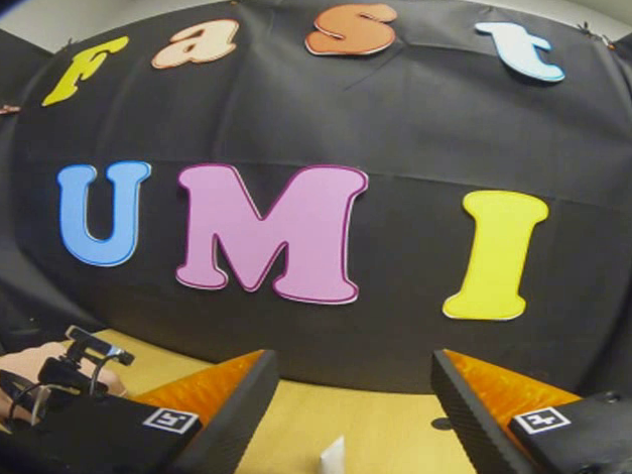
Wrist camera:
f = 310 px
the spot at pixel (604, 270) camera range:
0.44 m
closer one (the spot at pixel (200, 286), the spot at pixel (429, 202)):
The spot at pixel (429, 202)
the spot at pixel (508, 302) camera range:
0.51 m
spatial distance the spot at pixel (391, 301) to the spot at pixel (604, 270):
0.52 m
